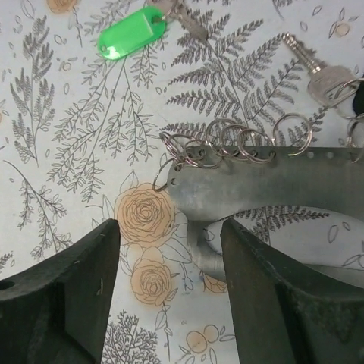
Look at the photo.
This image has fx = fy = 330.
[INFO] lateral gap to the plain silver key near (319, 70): 86 millimeters to the right
